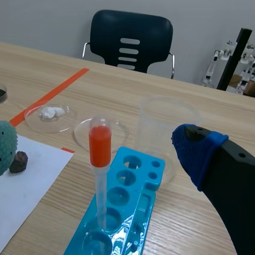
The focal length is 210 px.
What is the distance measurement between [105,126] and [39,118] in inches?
11.70

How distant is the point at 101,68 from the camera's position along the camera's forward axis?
595mm

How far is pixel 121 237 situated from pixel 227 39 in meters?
1.846

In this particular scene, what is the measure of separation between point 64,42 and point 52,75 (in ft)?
2.824

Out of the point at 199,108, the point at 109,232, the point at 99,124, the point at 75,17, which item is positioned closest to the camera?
the point at 99,124

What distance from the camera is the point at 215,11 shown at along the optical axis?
1.499 m

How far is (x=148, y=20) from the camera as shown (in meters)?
1.108

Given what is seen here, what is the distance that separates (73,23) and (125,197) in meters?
1.254

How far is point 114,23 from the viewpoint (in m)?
1.113

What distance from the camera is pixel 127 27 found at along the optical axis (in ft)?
3.712

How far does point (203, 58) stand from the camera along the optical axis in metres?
1.727

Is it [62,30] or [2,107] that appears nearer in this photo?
[2,107]

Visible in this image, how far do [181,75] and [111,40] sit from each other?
0.845 metres

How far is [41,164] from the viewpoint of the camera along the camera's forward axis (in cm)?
28.1

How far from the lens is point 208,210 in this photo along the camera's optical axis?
26.6cm

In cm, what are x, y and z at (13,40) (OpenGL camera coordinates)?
(-69.5, 53.1, -121.3)

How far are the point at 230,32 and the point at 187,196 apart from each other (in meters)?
1.707

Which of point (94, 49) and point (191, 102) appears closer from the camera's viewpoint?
point (191, 102)

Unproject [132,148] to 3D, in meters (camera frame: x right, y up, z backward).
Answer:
(0.008, -0.033, -0.340)

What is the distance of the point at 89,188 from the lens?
264 millimetres

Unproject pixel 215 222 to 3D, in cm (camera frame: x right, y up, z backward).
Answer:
(10.6, -11.4, -25.4)

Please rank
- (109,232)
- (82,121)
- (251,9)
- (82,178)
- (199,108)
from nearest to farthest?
(109,232)
(82,178)
(82,121)
(199,108)
(251,9)

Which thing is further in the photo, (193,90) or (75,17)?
(75,17)
